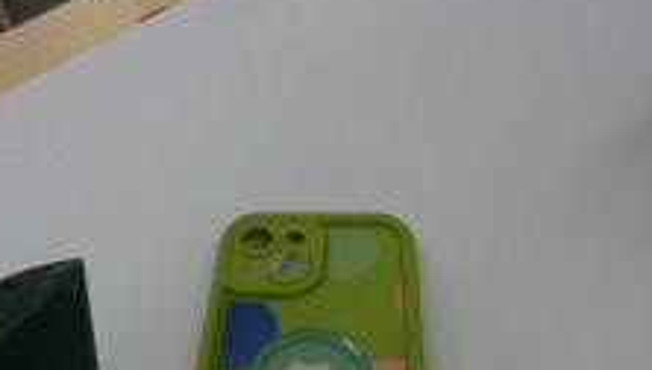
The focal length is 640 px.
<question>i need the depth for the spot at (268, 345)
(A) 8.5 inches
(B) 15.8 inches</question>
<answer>A</answer>
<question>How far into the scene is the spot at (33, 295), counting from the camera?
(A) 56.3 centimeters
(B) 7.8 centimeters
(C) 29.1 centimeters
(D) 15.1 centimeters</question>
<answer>B</answer>
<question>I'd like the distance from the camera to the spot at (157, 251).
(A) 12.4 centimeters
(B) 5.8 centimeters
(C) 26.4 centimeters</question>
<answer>C</answer>
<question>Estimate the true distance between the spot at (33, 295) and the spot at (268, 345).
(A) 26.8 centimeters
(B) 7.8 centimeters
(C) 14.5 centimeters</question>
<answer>C</answer>
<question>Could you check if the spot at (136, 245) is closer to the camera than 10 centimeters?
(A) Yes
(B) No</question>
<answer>B</answer>
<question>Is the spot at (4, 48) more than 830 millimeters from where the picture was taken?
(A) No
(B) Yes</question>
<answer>A</answer>
